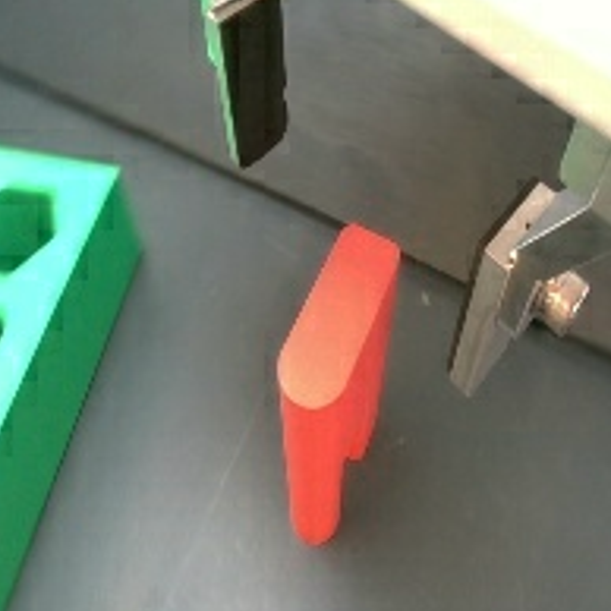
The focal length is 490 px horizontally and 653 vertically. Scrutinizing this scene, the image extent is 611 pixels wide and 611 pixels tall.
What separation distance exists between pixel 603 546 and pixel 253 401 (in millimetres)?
185

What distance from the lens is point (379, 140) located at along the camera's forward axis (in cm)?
30.7

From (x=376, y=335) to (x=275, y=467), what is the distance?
0.097 m

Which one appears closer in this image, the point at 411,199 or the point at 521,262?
the point at 521,262

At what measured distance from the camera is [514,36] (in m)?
0.079

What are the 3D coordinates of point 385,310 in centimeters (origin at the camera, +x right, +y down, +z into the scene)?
(3.1, 0.1, 18.8)

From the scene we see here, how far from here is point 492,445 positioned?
9.98 inches

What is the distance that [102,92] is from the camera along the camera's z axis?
384mm

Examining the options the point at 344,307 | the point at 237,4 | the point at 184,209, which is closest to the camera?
the point at 237,4

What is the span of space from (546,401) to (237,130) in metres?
0.206

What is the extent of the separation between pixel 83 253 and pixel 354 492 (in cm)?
16.8

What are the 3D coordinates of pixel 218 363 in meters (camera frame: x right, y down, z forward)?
(-0.049, 0.025, 0.283)

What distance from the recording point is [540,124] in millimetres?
272

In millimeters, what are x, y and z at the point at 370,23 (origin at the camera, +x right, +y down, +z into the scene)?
(40, -129, 303)

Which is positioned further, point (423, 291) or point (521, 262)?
point (423, 291)

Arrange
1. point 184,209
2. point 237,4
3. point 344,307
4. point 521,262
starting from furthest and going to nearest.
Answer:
point 184,209 > point 344,307 > point 237,4 > point 521,262

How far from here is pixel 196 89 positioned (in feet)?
1.158

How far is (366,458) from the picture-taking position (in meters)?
0.253

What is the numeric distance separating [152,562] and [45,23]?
13.03 inches

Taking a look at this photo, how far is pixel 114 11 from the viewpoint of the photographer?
37.2 cm

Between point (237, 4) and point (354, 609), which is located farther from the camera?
point (354, 609)

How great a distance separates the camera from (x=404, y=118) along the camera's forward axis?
300 mm

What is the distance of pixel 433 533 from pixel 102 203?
0.217m
